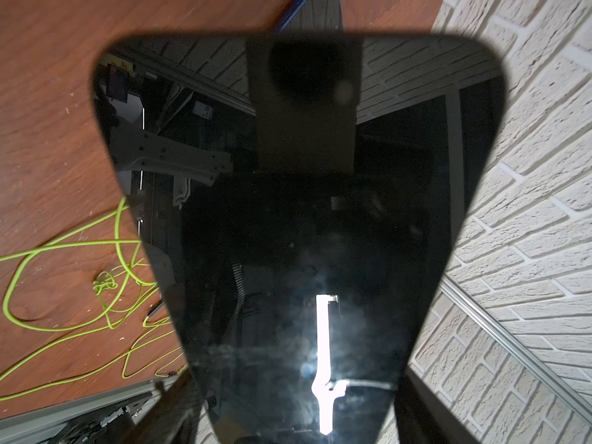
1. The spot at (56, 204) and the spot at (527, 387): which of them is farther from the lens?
The spot at (527, 387)
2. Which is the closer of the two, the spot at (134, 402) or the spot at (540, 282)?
The spot at (134, 402)
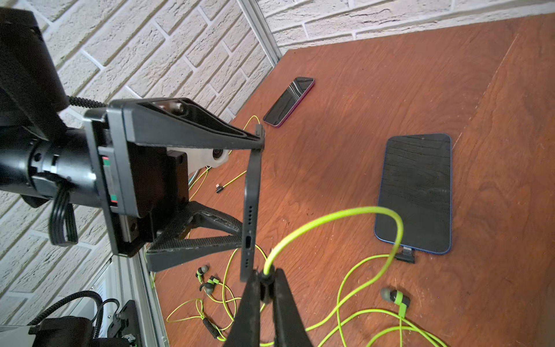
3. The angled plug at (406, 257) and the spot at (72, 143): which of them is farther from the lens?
The angled plug at (406, 257)
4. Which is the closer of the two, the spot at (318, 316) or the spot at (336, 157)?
The spot at (318, 316)
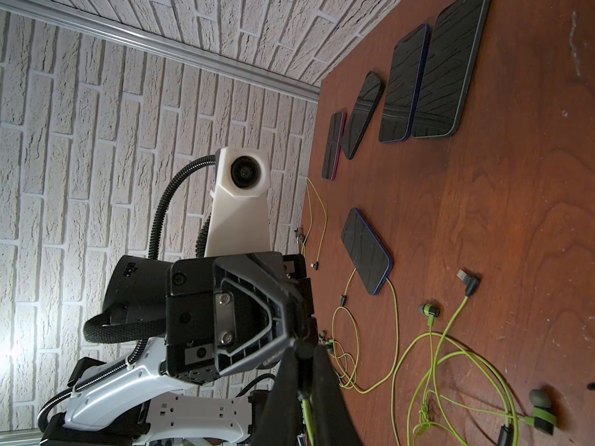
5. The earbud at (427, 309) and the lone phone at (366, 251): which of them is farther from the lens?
The lone phone
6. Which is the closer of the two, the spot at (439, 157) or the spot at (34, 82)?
The spot at (439, 157)
